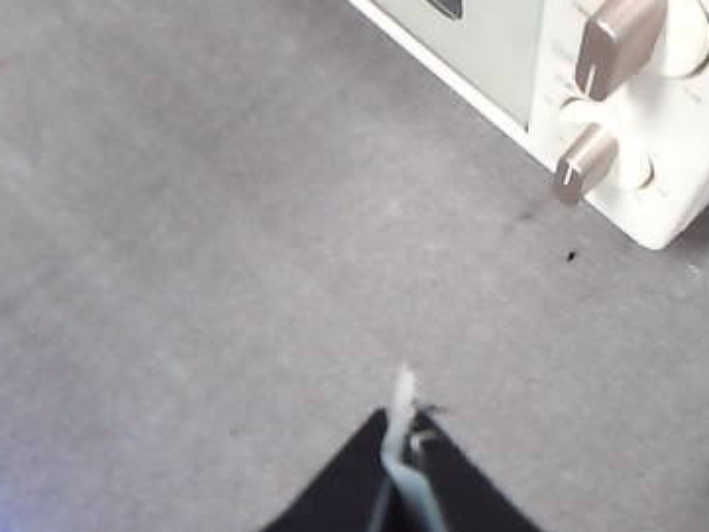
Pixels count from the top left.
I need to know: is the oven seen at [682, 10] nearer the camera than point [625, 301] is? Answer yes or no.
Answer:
yes
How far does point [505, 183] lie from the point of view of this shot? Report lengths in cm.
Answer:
36.3 centimeters
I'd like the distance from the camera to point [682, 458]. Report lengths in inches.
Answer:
12.8 inches
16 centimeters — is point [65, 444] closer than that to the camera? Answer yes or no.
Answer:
no
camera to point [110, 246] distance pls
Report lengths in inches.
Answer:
14.8 inches
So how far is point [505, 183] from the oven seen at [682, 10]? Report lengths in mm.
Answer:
172 millimeters
